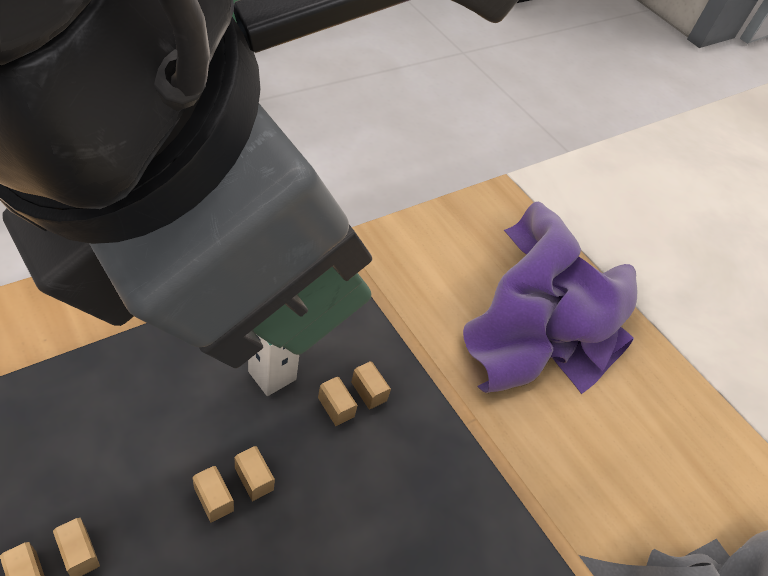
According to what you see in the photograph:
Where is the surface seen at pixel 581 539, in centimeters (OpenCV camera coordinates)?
(12.5, 16.0, 42.9)

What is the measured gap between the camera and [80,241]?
0.160 meters

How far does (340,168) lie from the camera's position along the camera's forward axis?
1.801m

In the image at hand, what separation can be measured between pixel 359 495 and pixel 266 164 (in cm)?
23.8

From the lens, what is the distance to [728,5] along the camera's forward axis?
7.981ft

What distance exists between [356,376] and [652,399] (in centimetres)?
25.2

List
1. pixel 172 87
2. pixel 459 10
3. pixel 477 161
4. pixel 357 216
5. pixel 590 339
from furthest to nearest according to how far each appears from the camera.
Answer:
pixel 459 10
pixel 477 161
pixel 357 216
pixel 590 339
pixel 172 87

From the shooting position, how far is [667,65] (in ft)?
7.978

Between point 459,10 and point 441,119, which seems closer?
point 441,119

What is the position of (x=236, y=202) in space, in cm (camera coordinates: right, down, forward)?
(-3.3, -1.9, 15.3)

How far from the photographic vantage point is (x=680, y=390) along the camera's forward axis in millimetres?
516

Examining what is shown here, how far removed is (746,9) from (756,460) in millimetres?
2592

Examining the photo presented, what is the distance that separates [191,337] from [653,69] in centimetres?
256.7

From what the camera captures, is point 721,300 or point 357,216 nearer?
point 721,300

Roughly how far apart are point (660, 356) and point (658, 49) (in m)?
2.313

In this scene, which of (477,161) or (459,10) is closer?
(477,161)

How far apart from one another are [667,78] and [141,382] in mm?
2433

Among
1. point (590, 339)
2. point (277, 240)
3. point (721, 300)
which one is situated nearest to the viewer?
point (277, 240)

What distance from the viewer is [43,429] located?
0.344 meters

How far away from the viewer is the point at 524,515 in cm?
35.8

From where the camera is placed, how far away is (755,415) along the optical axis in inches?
20.18

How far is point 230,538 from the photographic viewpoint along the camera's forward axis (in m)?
0.326

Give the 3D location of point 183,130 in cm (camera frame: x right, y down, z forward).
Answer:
(-4.4, -3.4, 14.8)
